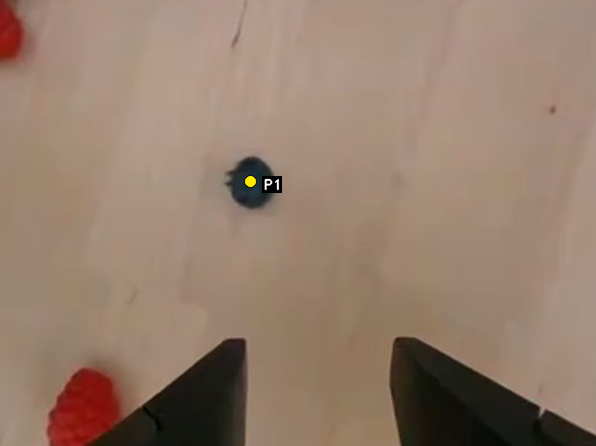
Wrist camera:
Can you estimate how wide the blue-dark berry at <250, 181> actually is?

The blue-dark berry at <250, 181> is approximately 1.5 cm in width.

